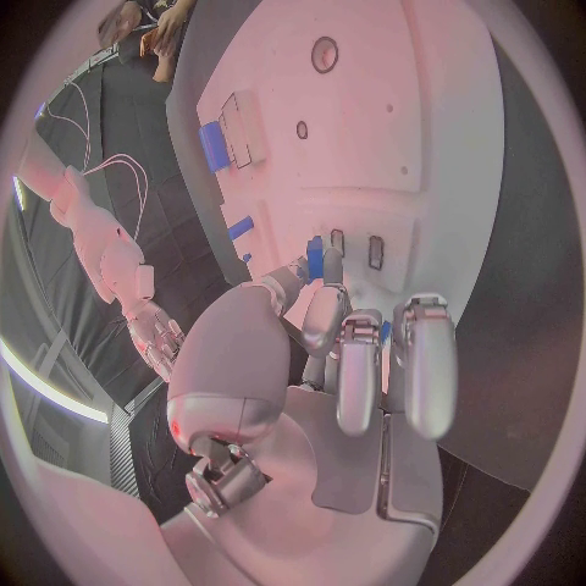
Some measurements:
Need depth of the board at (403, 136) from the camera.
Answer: 0.063 metres
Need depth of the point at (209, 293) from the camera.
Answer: 1.232 metres
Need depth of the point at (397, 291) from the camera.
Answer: 0.118 metres
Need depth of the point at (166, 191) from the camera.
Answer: 0.690 metres
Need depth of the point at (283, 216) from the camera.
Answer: 0.186 metres
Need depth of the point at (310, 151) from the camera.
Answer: 0.113 metres
